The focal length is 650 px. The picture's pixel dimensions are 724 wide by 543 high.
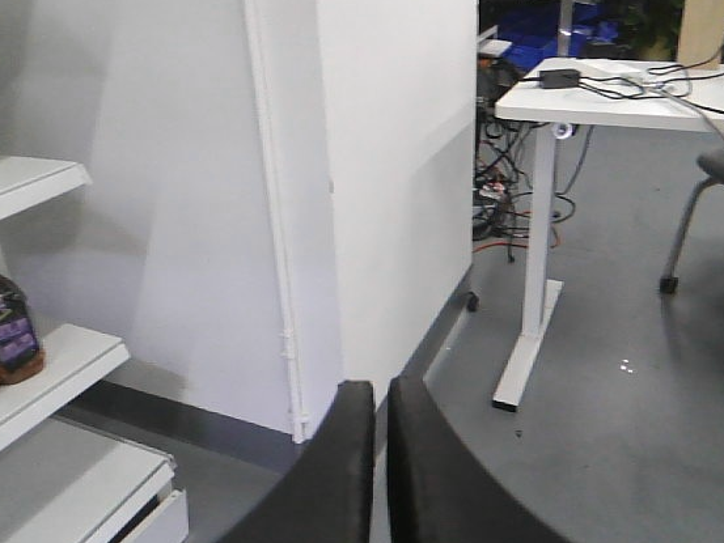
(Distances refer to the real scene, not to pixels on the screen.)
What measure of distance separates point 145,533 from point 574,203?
2.093 m

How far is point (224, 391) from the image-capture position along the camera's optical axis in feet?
4.574

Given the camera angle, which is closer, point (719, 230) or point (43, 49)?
point (43, 49)

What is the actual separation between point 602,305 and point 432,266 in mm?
631

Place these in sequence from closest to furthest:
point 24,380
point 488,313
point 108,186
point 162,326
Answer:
point 24,380, point 108,186, point 162,326, point 488,313

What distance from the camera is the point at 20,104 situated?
129.6cm

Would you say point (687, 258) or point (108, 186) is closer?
point (108, 186)

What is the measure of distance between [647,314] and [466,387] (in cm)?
61.9

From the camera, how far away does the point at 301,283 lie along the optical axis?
1.198 metres

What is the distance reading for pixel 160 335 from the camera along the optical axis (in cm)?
140.3

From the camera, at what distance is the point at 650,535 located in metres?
1.179

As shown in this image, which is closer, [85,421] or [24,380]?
[24,380]

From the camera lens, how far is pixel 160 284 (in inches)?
52.55

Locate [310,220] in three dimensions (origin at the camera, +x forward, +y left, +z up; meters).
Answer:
(1.125, 0.089, 0.089)

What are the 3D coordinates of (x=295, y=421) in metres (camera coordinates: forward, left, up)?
(1.332, 0.136, -0.309)

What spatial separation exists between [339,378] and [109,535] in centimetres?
47.3

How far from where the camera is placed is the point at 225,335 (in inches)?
52.17

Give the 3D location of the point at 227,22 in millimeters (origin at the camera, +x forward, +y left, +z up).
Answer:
(1037, 214, 397)

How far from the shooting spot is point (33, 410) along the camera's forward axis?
985mm

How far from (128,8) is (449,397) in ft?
3.665

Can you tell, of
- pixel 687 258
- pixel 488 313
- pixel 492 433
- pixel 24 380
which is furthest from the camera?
pixel 687 258

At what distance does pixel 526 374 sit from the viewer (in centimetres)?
163.7

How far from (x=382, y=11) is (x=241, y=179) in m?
0.396
